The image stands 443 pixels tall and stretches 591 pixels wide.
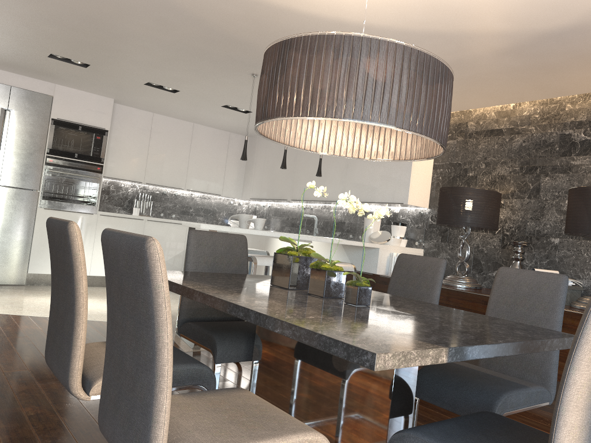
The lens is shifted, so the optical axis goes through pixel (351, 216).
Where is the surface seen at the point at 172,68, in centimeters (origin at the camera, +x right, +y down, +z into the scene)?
(-179, -148, 508)

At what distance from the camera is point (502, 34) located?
3.41 meters

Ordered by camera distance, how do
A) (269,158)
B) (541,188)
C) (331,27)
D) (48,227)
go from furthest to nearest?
1. (269,158)
2. (541,188)
3. (331,27)
4. (48,227)

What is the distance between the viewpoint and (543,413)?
3.41m

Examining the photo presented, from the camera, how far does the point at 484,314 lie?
14.0 feet

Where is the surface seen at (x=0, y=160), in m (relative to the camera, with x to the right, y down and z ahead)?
(-4.12, -0.66, 5.97)

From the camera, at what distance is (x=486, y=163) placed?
5.27 m

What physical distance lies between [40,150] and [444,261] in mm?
5571

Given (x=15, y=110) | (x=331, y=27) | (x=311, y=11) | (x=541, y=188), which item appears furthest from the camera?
(x=15, y=110)

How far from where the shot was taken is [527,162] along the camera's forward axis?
16.1 ft

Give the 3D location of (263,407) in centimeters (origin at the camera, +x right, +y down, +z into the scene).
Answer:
(-26, 56, 149)

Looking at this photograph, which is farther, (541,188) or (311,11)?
(541,188)

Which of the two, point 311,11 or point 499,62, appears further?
point 499,62

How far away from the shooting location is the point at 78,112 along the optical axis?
6455 mm

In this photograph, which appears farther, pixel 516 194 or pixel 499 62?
pixel 516 194

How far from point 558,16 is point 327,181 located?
157 inches

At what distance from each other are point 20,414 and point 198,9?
8.93 feet

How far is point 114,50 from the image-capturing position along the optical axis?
4.71m

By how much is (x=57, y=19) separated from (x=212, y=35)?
4.19ft

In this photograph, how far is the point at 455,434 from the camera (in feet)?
4.77

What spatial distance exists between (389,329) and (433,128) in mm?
793

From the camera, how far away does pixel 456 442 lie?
4.58 feet

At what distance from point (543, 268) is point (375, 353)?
12.9ft
